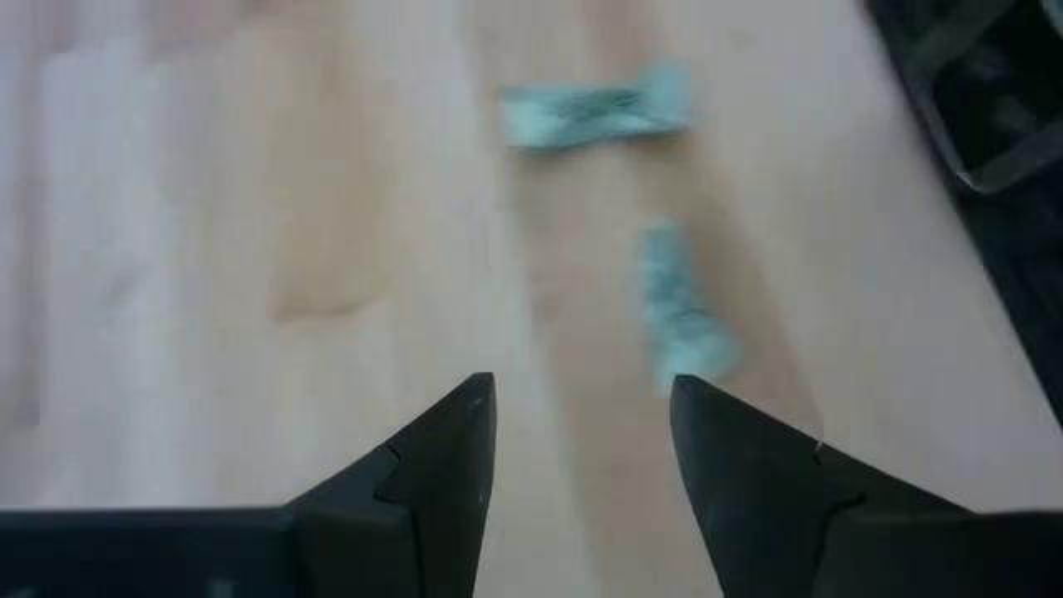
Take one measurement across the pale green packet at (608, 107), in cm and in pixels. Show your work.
True span ~ 6.4 cm
Edges: (505, 124), (688, 94)
Apparent span = sqrt((688 - 505)**2 + (124 - 94)**2) = 185 px
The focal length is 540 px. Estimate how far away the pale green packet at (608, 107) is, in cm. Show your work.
Depth = focal length * true span / apparent span = 540 * 6.4 / 185 = 18.7 cm
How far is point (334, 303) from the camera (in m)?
0.18
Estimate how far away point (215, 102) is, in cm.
20.4
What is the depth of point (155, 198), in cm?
19.8
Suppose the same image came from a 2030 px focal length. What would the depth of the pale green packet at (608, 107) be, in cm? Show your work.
Depth = focal length * true span / apparent span = 2030 * 6.4 / 185 = 70.2 cm
